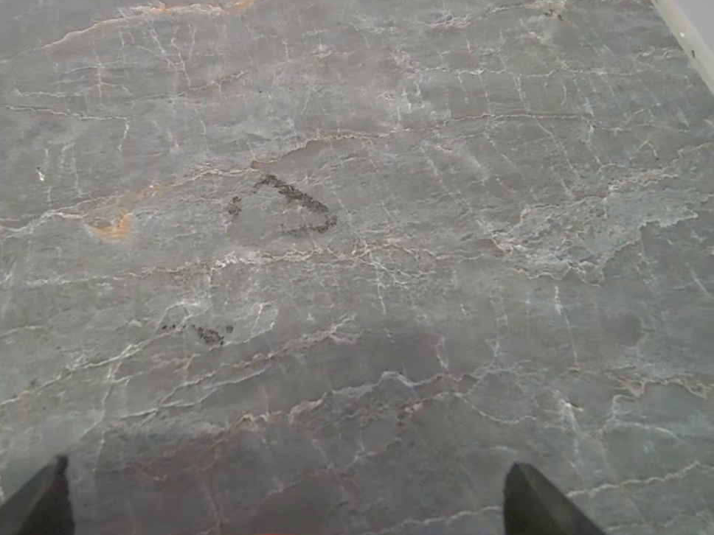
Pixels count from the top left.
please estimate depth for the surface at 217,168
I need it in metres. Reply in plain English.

The camera is separated from the surface at 217,168 by 0.227 m.

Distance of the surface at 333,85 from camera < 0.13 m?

No

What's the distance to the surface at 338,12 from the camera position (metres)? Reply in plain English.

Relative to the camera, the surface at 338,12 sits at a depth of 0.291 m.

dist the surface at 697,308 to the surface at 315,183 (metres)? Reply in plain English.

Between the surface at 697,308 and the surface at 315,183, the distance is 0.163 m.

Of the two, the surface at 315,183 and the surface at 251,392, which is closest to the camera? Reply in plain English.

Depth-wise, of the surface at 315,183 and the surface at 251,392, the nearer is the surface at 251,392.

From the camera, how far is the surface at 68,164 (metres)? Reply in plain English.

The camera depth at the surface at 68,164 is 0.216 m.

